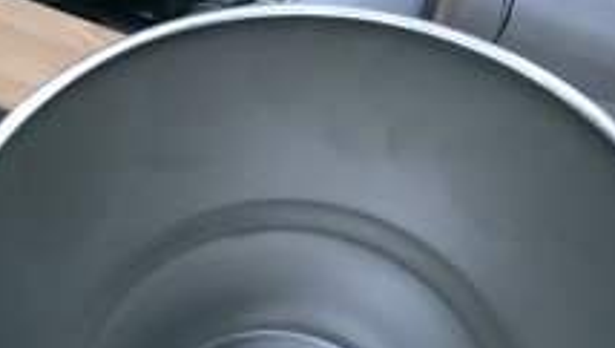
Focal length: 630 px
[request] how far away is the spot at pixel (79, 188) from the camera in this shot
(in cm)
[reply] It's roughly 7.3 centimeters from the lens.
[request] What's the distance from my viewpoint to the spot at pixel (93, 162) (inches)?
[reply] I'd say 2.9 inches.
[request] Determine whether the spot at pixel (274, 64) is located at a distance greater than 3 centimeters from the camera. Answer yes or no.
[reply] Yes.
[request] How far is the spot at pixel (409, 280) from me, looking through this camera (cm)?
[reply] That's 9.4 centimeters.
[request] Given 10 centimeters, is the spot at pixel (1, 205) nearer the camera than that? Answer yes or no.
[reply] Yes.
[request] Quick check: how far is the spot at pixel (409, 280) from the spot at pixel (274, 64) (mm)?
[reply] The distance is about 38 millimeters.
